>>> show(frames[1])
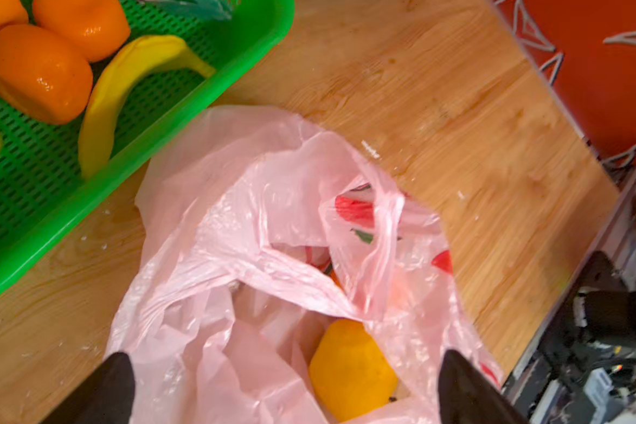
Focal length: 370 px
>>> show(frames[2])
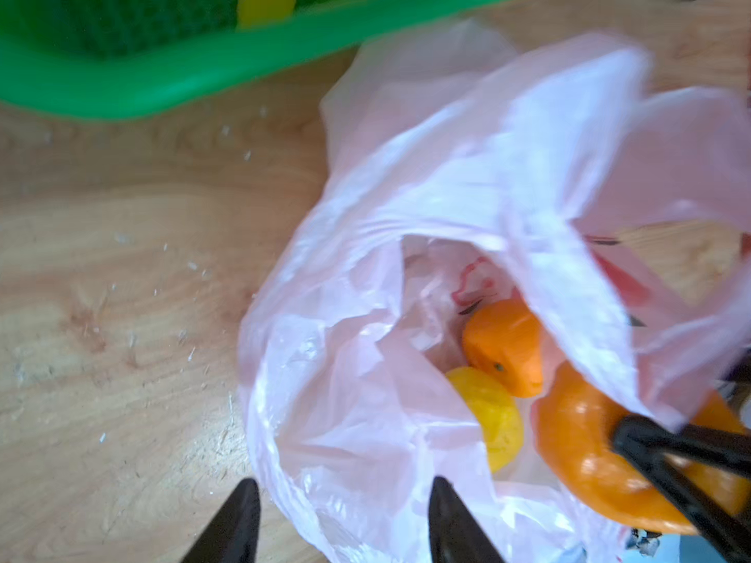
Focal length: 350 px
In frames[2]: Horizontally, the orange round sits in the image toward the right.
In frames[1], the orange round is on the left.
